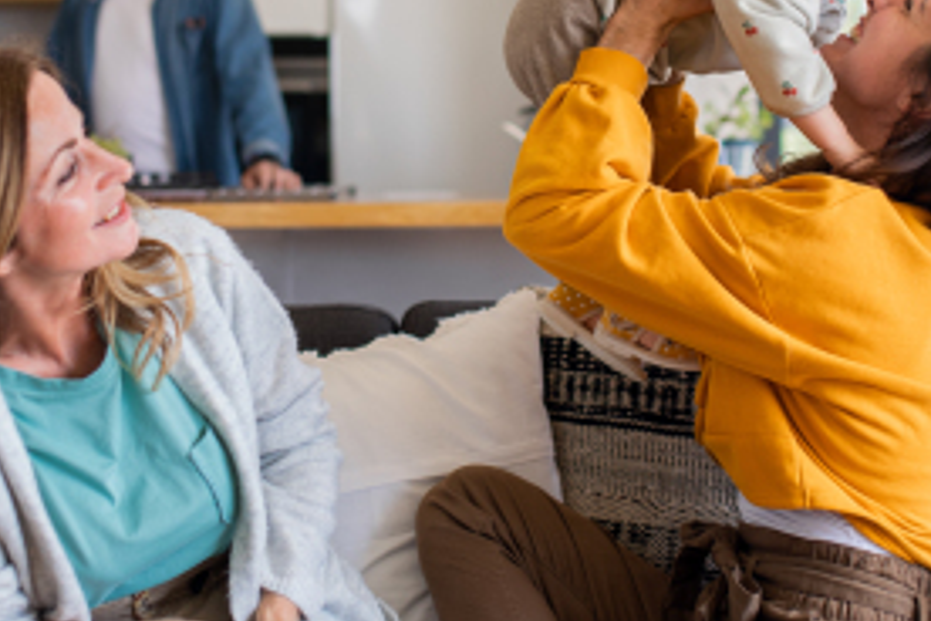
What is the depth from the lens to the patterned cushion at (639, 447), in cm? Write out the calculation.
Opposite edges: (586, 348), (660, 568)
True span parallel to the image plane ~ 27.7 cm
Apparent span = sqrt((660 - 586)**2 + (568 - 348)**2) = 232 px
Focal length ~ 1390 px
Depth = focal length * true span / apparent span = 1390 * 27.7 / 232 = 166.0 cm
